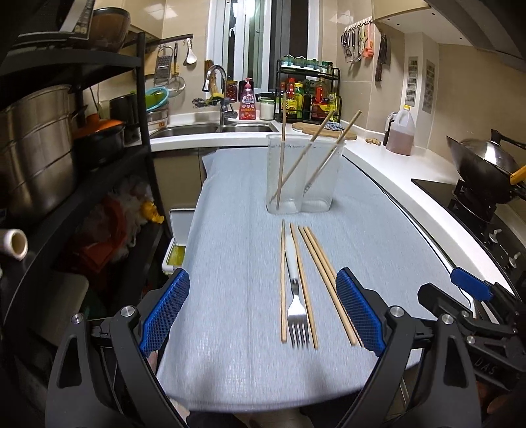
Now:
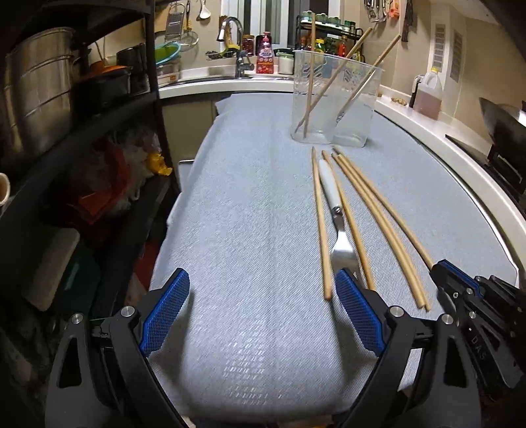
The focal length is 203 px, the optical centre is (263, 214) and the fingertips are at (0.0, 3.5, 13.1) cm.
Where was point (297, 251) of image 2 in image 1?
[265, 312]
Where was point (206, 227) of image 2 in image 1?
[203, 296]
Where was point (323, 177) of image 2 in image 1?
[287, 254]
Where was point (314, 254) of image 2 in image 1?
[276, 313]
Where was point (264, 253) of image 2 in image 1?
[245, 315]
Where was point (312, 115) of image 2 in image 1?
[283, 188]
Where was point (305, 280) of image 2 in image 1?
[270, 330]
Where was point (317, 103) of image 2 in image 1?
[287, 179]
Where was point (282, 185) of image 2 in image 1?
[257, 261]
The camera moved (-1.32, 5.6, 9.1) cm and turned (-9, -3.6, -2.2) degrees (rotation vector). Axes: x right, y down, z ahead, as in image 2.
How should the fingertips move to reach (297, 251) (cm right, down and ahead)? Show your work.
Match in image 1: (265, 312)
Lens distortion: too large to triangulate
Depth by eye ≈ 15.8 cm
Right of the camera = (x - centre x) × depth / focal length = (297 - 263) × 15.8 / 203 = 2.6 cm
Down from the camera = (y - centre y) × depth / focal length = (251 - 214) × 15.8 / 203 = 2.9 cm
From the fingertips = (right, down, depth) - fingertips = (2.6, 2.9, 15.8) - (0.0, 3.5, 13.1) = (2.6, -0.6, 2.7) cm
Would the fingertips close on that exact spot? no
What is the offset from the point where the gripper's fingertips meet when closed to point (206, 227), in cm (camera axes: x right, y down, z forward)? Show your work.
Match in image 1: (203, 296)
Lens distortion: too large to triangulate
Depth by eye ≈ 17.3 cm
Right of the camera = (x - centre x) × depth / focal length = (206 - 263) × 17.3 / 203 = -4.9 cm
Down from the camera = (y - centre y) × depth / focal length = (227 - 214) × 17.3 / 203 = 1.1 cm
From the fingertips = (right, down, depth) - fingertips = (-4.9, 1.1, 17.3) - (0.0, 3.5, 13.1) = (-4.9, -2.4, 4.2) cm
Would the fingertips close on that exact spot? no
